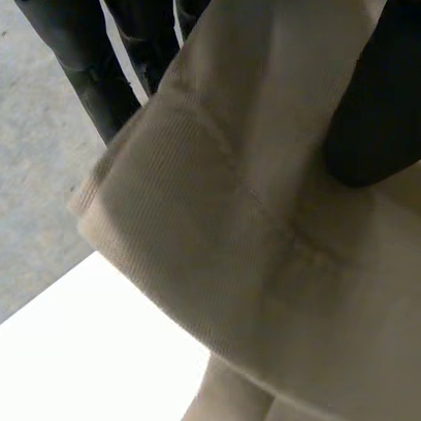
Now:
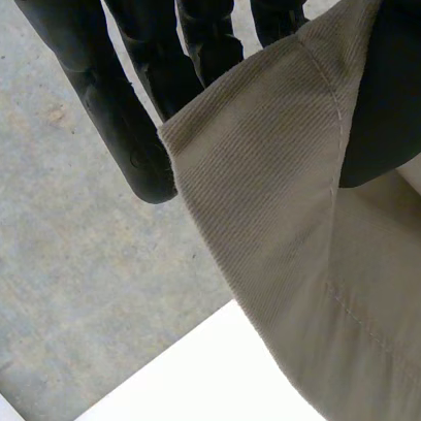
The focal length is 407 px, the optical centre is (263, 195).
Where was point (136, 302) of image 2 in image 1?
[7, 241]
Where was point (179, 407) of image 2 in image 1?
[53, 352]
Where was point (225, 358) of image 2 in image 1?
[104, 299]
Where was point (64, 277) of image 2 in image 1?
out of view
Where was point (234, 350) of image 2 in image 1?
[114, 290]
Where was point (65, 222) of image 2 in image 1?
out of view
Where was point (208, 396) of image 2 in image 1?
[83, 341]
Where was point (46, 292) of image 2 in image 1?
out of view
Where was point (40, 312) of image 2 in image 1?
out of view
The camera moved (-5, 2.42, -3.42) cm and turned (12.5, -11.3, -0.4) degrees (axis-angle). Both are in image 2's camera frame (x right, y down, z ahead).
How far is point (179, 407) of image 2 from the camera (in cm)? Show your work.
Match in image 1: (53, 352)
Lens distortion: small
Without the rotation = (53, 352) rotated by (-12.5, 11.3, 0.4) degrees = (128, 445)
Shift in x = 128 - 179 = -51 px
Pixels from centre = 128 - 263 = -135 px
Depth = (focal length * move right - pixels from centre * move ahead) / shift = (407 * (-5) - (-135) * (-3.42)) / (-51) = (-2035 - 461.7) / (-51) = -2496.7 / (-51) = 49.0 cm
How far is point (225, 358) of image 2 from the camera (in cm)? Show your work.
Match in image 1: (104, 299)
Lens distortion: small
Without the rotation = (104, 299) rotated by (-12.5, 11.3, 0.4) degrees = (181, 391)
Shift in x = 181 - 225 = -44 px
Pixels from centre = 181 - 263 = -82 px
Depth = (focal length * move right - pixels from centre * move ahead) / shift = (407 * (-5) - (-82) * (-3.42)) / (-44) = (-2035 - 280.44) / (-44) = -2315.44 / (-44) = 52.6 cm
